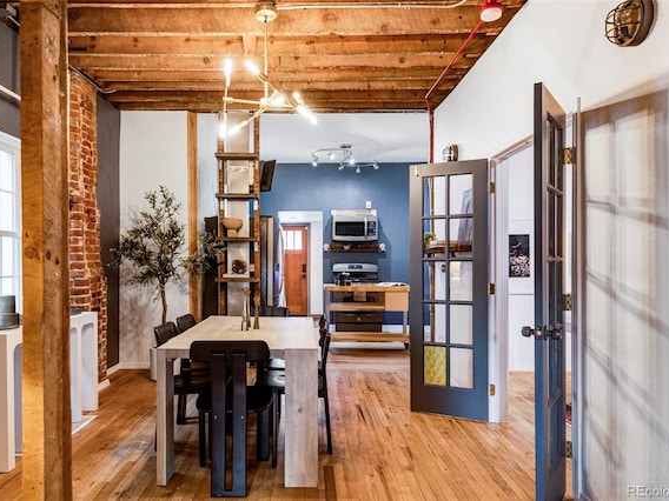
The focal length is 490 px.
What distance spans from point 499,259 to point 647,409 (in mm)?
1931

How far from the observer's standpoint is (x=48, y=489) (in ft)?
6.80

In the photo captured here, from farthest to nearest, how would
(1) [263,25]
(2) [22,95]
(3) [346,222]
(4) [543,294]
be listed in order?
(3) [346,222]
(1) [263,25]
(4) [543,294]
(2) [22,95]

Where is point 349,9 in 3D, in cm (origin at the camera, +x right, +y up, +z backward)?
(11, 178, -363)

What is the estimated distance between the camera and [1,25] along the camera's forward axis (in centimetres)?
356

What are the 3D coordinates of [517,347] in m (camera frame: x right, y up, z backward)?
(2.11, -1.12, -5.67)

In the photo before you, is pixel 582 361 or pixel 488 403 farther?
pixel 488 403

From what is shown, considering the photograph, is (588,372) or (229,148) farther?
(229,148)

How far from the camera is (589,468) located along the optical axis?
2.53 m

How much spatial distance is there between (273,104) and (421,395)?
264cm

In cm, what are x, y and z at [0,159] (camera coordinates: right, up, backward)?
(-256, 70, -371)

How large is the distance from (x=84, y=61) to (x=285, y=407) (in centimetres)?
362

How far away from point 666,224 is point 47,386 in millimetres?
2645

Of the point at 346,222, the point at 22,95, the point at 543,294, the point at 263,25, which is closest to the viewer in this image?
the point at 22,95

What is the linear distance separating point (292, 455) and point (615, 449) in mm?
1656

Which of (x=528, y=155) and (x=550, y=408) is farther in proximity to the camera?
(x=528, y=155)

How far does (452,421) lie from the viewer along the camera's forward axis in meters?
3.97

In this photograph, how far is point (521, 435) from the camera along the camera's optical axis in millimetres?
3649

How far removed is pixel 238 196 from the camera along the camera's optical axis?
224 inches

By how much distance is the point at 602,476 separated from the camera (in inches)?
95.2

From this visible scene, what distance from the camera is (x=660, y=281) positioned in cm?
204

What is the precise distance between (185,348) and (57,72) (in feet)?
5.13

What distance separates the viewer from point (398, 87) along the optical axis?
17.0ft
